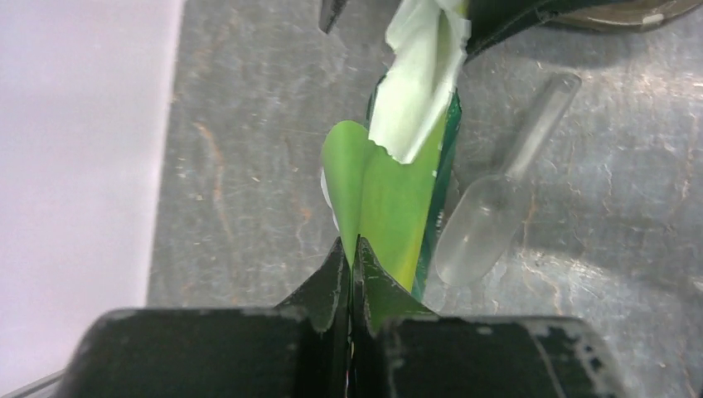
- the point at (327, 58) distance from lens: 44.0 cm.
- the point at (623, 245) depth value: 34.1 cm.
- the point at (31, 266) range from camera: 44.7 cm.
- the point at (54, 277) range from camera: 47.3 cm.
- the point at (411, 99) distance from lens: 19.8 cm.
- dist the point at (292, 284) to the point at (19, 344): 35.6 cm.
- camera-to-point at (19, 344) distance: 45.9 cm.
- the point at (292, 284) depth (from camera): 48.6 cm.
